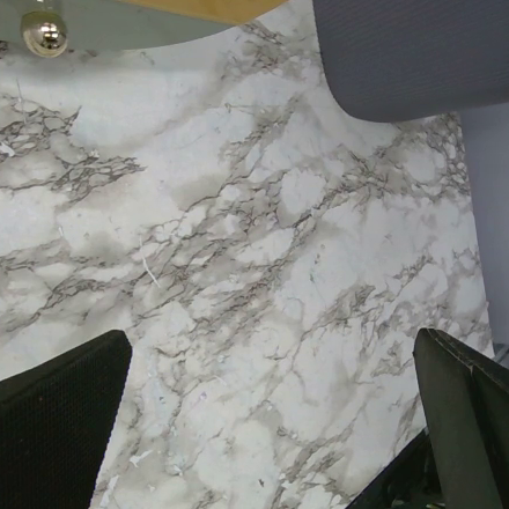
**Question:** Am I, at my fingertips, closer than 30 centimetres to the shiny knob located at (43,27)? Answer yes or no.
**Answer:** yes

